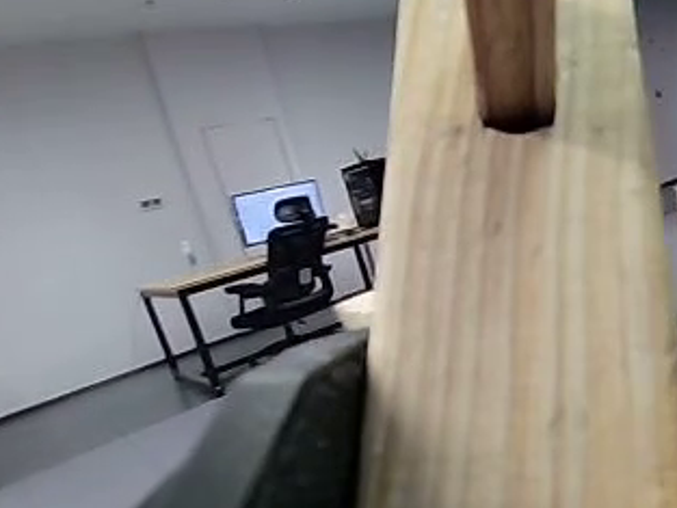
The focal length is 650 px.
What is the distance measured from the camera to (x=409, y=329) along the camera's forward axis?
8.4cm

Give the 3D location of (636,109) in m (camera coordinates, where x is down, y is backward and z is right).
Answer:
(-0.021, -0.091, 0.043)

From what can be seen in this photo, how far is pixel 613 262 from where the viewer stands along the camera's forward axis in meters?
0.080

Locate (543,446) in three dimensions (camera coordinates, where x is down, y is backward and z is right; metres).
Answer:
(0.022, -0.071, 0.023)

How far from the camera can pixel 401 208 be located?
9.3 centimetres

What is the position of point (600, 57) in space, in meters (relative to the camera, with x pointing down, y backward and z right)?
(-0.031, -0.098, 0.040)

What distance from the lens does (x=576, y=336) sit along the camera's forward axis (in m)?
0.077

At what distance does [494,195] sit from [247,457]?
0.157 ft

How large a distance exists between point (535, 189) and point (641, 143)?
0.055 feet

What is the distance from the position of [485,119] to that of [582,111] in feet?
0.047

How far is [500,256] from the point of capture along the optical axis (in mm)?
85

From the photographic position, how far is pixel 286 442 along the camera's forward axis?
6.6 cm

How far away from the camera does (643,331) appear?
2.95 inches

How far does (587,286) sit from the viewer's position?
0.261ft

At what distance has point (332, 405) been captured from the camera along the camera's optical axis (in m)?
0.076
